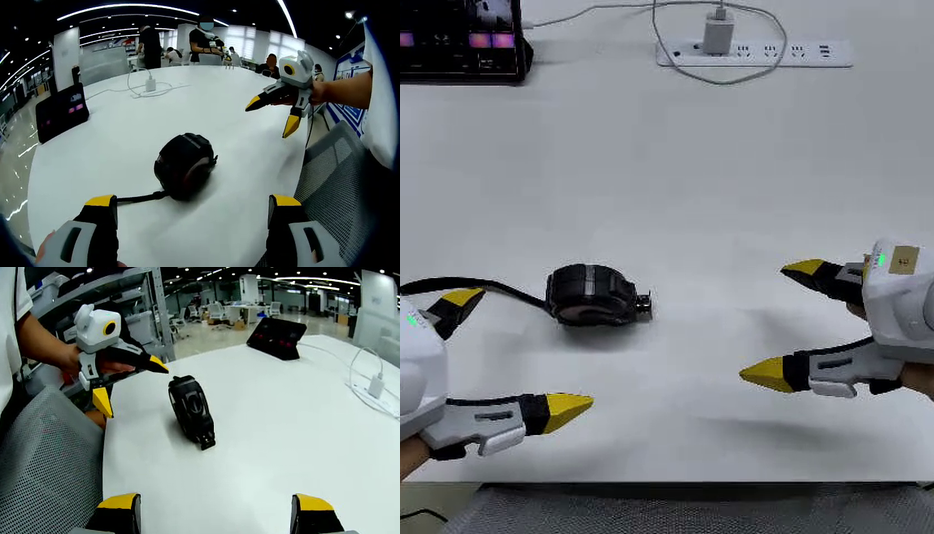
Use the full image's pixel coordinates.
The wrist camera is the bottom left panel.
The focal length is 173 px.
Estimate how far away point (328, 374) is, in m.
0.413
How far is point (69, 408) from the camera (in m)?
0.248
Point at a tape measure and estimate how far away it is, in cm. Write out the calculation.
Position in the image: (190, 408)
Edges: (180, 376), (204, 449)
Apparent size = √((204 − 180)² + (449 − 376)²) = 77 px
True size ≈ 11.1 cm
Distance from the camera = focal length × true size ÷ apparent size = 173 × 11.1 ÷ 77 = 24.9 cm
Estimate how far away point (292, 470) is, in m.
0.203
